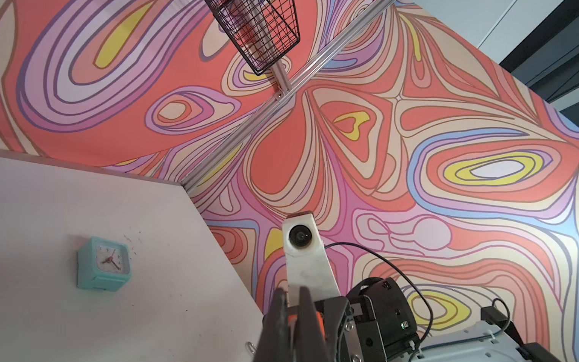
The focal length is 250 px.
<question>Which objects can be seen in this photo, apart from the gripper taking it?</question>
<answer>small clock, white table, wire basket, metal rail, robot arm parts with a camera, cables, patterned backdrop</answer>
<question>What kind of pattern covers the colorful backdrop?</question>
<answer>swirling, psychedelic curved shapes</answer>
<question>Compute the depth of the teal clock at x=104, y=269 in camera coordinates. Use cm. Reply in plain English.</question>
<answer>As far as I can tell, the teal clock at x=104, y=269 is 36.5 cm from the camera.</answer>
<question>Find the real distance, not the image one, between the teal clock at x=104, y=269 and the point at x=142, y=58. Use cm. Reply in plain English.</question>
<answer>A straight line from the teal clock at x=104, y=269 to the point at x=142, y=58 would be 33.9 cm long.</answer>
<question>Which one is more distant from the lens: the point at x=142, y=58 or the point at x=400, y=233? Reply in plain English.</question>
<answer>For the point at x=142, y=58 versus the point at x=400, y=233, the deeper object is the point at x=400, y=233.</answer>
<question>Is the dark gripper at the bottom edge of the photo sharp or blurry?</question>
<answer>blurry</answer>
